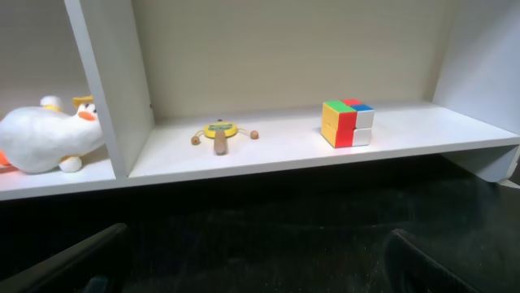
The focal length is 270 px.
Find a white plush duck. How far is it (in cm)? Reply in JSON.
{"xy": [44, 140], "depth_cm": 30.0}
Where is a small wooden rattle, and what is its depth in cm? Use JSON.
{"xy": [219, 135], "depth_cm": 38.2}
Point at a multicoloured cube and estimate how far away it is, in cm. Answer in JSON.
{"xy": [348, 123], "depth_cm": 33.7}
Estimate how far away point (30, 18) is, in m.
0.363
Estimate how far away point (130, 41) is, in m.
0.370
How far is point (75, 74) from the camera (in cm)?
39.9
